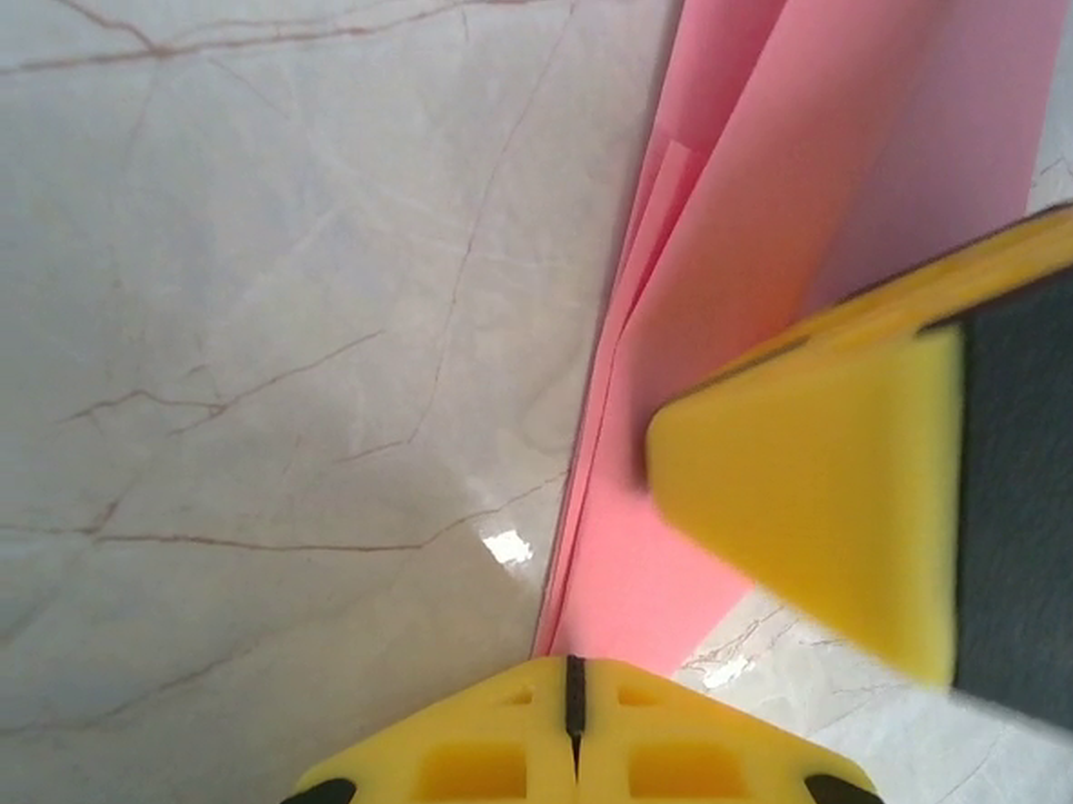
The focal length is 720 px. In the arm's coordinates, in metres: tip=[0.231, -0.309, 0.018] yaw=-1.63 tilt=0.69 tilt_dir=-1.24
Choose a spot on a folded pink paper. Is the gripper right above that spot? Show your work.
Folded pink paper: at (799, 211)
Going straight down, the gripper lands at: (562, 689)
Offset right in the picture ~ 0.042 m
Offset up in the picture ~ 0.064 m
Picture right, in the arm's axes = (cos(yaw), sin(yaw)) = (cos(-1.63), sin(-1.63)) = (-0.059, -0.998)
Picture up, in the arm's axes = (-sin(yaw), cos(yaw)) = (0.998, -0.059)
Move = offset right * picture right + offset up * picture up = 0.042 * (-0.059, -0.998) + 0.064 * (0.998, -0.059) = (0.061, -0.046) m
Target = tip + move = (0.231, -0.309) + (0.061, -0.046) = (0.292, -0.355) m
Length of the move = sqrt(0.061**2 + (-0.046)**2) = 0.076 m
Lined up (within 0.02 m)? 0.076 >= 0.02, so no
